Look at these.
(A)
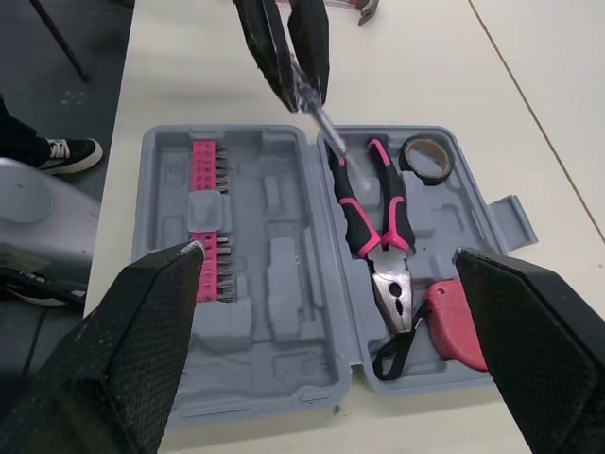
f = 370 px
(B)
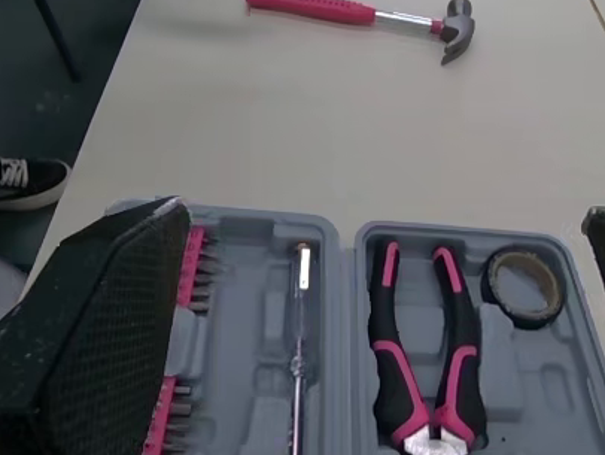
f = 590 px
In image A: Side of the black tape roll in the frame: right.
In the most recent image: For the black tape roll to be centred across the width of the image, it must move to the left.
